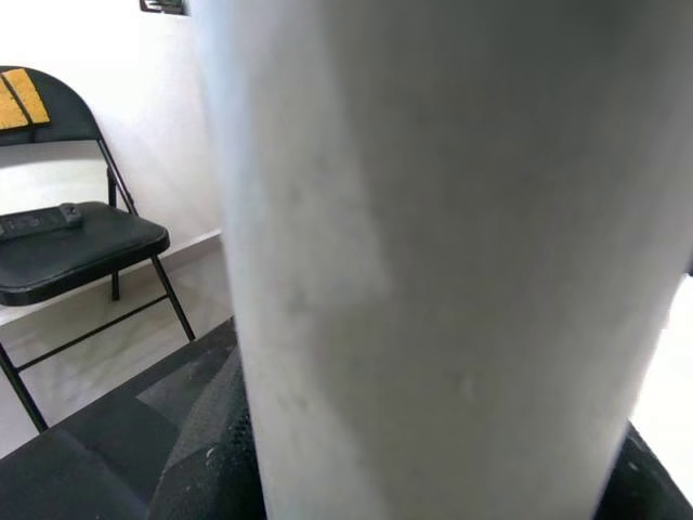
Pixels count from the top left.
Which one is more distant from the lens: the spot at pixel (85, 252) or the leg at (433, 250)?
The spot at pixel (85, 252) is the farther one.

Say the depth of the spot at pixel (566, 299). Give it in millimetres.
The depth is 49 mm.

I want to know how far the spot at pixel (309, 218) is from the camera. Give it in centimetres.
4.8 cm or so.

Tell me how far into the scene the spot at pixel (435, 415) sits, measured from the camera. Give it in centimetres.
Roughly 5.4 cm.

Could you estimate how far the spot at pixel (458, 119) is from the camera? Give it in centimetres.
4.3 cm or so.

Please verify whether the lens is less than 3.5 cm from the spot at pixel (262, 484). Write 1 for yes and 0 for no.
0

